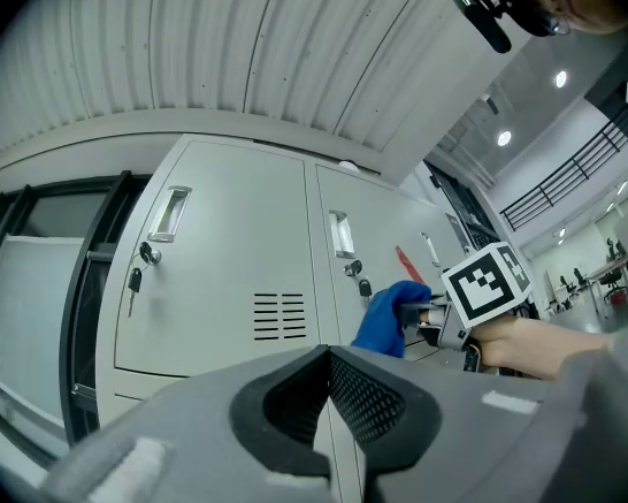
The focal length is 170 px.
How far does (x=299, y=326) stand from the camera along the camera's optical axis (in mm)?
216

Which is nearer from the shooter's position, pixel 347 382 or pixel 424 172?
pixel 347 382

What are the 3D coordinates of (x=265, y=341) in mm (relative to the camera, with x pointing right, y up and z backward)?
(-61, -108, -192)

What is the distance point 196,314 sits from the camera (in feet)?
0.585

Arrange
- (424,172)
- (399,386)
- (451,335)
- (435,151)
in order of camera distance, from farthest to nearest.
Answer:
(435,151) → (424,172) → (451,335) → (399,386)

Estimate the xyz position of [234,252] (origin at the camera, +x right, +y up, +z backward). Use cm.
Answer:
(-11.1, -0.1, -23.2)

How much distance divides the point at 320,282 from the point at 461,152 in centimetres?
565.8

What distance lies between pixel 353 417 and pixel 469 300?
15.4 centimetres

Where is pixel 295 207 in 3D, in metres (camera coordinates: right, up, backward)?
(-0.035, 0.079, -0.311)

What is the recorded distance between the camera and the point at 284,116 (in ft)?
3.859

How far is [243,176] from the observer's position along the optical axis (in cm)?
30.4

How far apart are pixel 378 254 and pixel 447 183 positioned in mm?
5126

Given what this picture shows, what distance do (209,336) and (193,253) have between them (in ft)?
0.359

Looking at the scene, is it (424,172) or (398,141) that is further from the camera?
(424,172)

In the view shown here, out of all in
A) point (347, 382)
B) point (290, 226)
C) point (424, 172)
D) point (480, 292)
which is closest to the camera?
point (347, 382)

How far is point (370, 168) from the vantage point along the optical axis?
1.422 metres

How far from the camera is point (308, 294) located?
0.795 feet

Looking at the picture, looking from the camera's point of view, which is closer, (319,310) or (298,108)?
(319,310)

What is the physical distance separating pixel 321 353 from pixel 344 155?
151.9 centimetres

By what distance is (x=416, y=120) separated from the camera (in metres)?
1.069

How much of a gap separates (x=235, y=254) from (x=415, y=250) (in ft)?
1.297

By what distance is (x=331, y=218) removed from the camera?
13.09 inches

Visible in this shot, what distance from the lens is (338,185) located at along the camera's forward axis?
39.4 centimetres
